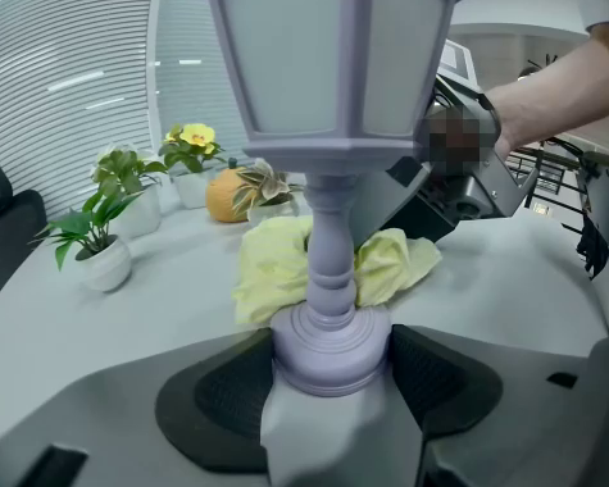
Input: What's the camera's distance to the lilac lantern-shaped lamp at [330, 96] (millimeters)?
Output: It's 31 millimeters away.
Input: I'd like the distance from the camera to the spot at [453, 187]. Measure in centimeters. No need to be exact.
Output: 11 centimeters from the camera.
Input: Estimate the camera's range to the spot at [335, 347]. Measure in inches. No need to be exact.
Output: About 4 inches.
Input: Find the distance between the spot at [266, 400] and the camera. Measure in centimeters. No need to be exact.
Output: 9 centimeters.
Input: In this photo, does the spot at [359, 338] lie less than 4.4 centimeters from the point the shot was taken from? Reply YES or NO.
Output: NO.
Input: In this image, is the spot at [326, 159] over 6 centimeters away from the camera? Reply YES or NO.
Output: NO.
